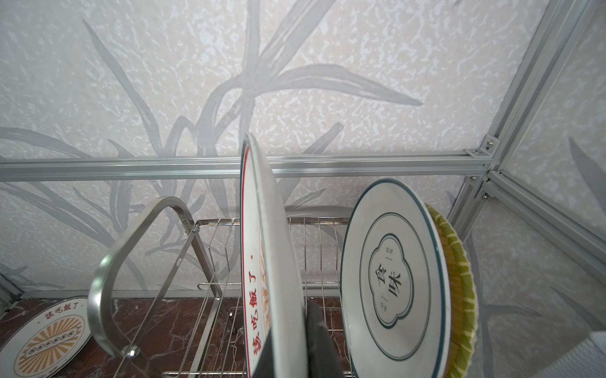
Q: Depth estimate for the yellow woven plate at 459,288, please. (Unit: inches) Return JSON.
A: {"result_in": 6.3}
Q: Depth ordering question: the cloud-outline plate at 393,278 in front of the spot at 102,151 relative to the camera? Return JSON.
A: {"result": true}
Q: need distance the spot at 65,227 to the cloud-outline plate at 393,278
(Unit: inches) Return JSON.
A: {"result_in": 28.4}
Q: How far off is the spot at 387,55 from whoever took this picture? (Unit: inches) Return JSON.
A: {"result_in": 12.6}
